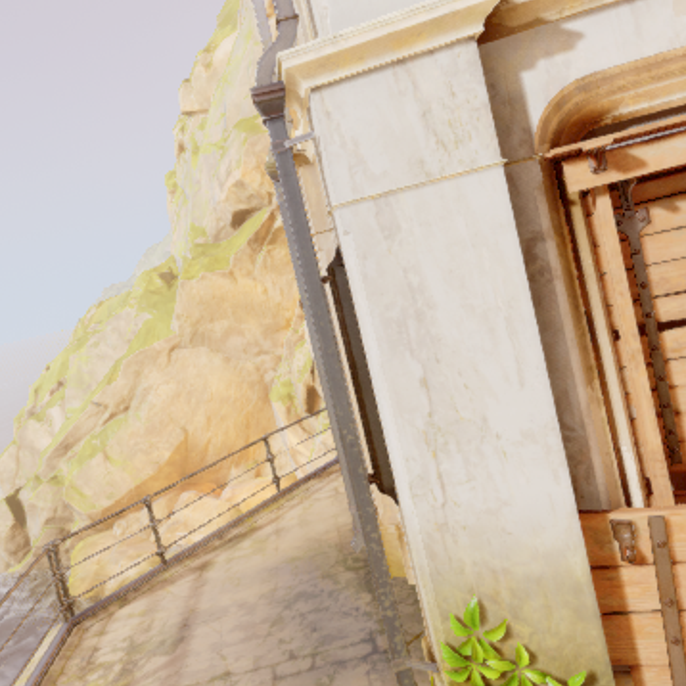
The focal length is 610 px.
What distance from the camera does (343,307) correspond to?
4.20m

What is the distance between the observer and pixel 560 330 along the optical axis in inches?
149

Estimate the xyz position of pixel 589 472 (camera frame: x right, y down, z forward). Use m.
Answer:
(1.50, 0.77, 3.90)

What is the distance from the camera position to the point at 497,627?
3.95 metres

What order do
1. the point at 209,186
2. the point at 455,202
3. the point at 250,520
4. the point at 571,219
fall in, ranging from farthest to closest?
the point at 209,186 → the point at 250,520 → the point at 571,219 → the point at 455,202

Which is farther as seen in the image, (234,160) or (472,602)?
(234,160)

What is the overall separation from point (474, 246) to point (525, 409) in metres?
1.00

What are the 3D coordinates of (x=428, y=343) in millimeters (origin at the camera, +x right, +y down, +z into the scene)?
(509, -11, 3744)

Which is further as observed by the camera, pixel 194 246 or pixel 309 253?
pixel 194 246

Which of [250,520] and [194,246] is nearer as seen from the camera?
[250,520]

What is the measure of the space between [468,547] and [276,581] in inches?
160

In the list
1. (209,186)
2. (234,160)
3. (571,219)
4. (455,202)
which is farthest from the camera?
(209,186)

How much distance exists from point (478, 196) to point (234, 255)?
24.2m

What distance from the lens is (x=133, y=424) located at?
1146 inches

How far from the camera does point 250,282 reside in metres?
27.3

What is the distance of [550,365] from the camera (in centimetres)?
383

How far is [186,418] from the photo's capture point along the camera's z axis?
95.5 feet

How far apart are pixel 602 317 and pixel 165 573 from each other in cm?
660

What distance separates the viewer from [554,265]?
12.2 ft

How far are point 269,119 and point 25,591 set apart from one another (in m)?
33.7

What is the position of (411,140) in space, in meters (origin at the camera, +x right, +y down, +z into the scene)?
(0.39, -1.20, 3.53)

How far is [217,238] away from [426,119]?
26.3 meters

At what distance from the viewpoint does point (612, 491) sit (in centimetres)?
399
